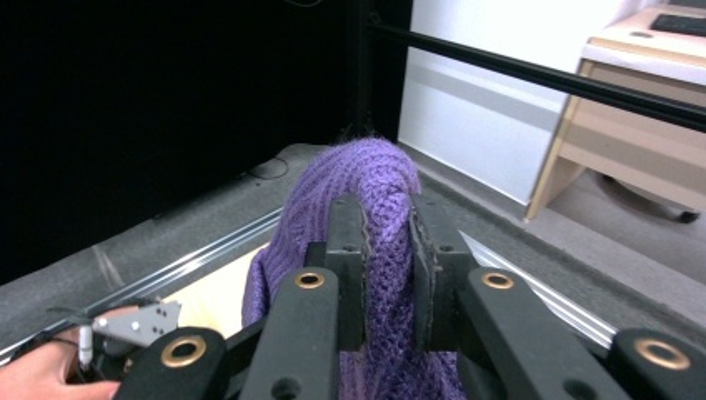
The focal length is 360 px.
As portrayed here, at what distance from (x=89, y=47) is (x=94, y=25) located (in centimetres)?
6.2

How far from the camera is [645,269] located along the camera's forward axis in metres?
1.311

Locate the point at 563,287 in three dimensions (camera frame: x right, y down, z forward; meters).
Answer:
(0.742, 0.309, 1.264)

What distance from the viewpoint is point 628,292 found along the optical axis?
123.9 centimetres

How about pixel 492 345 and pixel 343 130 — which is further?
pixel 343 130

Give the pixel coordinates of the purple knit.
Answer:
(367,175)

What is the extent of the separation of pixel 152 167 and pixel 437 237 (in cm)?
147.2

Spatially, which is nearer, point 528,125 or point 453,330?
point 453,330

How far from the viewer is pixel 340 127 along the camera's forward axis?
187.9 cm

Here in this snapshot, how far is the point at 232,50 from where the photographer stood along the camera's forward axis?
51.95 inches

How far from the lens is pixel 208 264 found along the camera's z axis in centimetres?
102.8

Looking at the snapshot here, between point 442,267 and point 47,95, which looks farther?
point 47,95

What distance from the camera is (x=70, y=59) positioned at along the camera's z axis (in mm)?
993

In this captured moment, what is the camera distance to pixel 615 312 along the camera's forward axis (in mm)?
1183

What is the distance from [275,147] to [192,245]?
57.4 cm

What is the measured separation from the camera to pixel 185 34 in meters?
1.174

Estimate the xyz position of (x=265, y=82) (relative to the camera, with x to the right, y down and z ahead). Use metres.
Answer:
(-0.358, -0.483, 1.491)

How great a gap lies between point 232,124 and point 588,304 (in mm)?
1476
